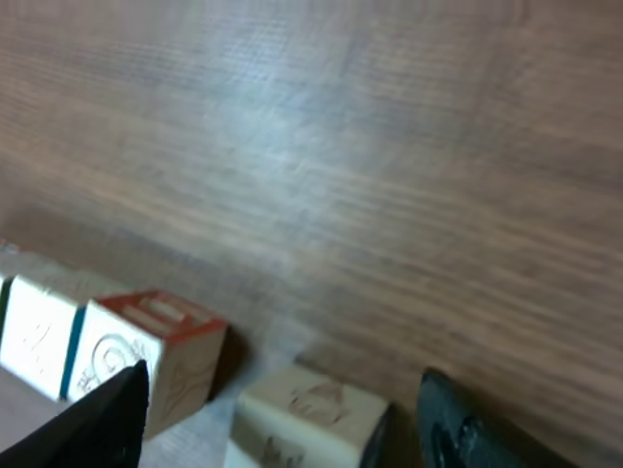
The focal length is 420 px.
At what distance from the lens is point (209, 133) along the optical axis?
133 millimetres

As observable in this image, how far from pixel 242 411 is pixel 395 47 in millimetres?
98

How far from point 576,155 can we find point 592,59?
21mm

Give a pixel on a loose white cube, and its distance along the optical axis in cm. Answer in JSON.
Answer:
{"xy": [306, 415], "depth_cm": 9.3}

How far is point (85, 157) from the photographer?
154 millimetres

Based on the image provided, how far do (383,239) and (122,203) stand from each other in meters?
0.094

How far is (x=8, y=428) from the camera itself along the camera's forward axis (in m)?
0.172

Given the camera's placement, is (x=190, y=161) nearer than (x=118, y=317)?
No

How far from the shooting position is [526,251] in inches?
3.97

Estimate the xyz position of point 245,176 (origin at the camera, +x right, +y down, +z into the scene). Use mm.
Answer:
(-20, -18, 128)

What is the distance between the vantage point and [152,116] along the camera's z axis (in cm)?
14.2

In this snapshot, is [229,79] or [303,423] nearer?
[303,423]

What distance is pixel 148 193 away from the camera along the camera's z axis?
143mm

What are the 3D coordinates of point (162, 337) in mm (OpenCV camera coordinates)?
(-38, 27, 106)

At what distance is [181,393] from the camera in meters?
0.116

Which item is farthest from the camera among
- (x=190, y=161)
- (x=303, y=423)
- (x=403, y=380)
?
(x=190, y=161)

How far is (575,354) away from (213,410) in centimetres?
10.1

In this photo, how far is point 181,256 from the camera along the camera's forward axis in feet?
0.450
